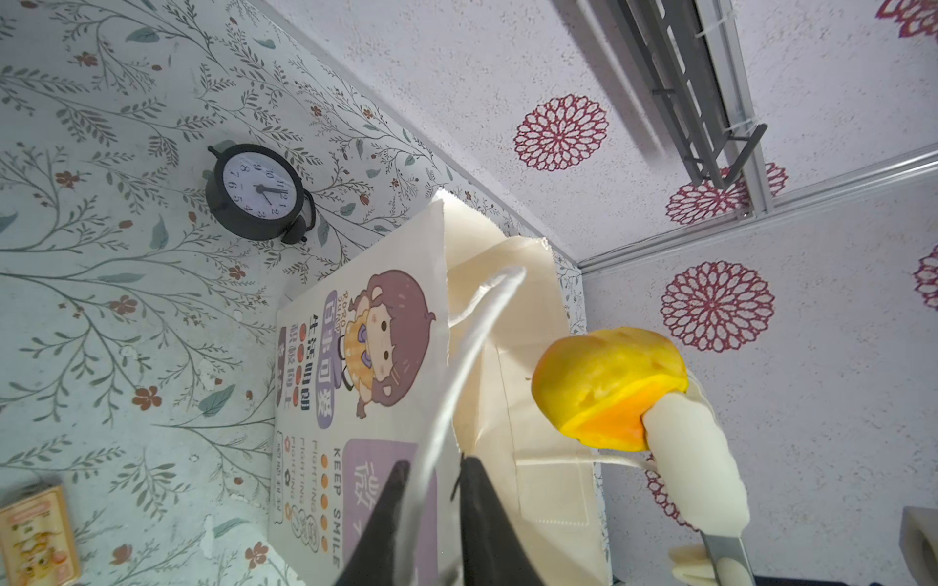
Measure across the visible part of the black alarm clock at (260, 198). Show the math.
True size ~ 9.4 cm
Edge pixels: (257, 239), (264, 147)
Size in the image = sqrt((264 - 257)**2 + (239 - 147)**2) = 92 px
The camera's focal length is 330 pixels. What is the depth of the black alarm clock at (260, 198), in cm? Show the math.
Distance from the camera = focal length * true size / size in the image = 330 * 9.4 / 92 = 33.7 cm
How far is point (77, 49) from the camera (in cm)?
29.5
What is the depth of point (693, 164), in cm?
52.7
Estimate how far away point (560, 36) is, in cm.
47.9
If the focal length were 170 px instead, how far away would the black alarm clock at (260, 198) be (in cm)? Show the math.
Distance from the camera = focal length * true size / size in the image = 170 * 9.4 / 92 = 17.4 cm
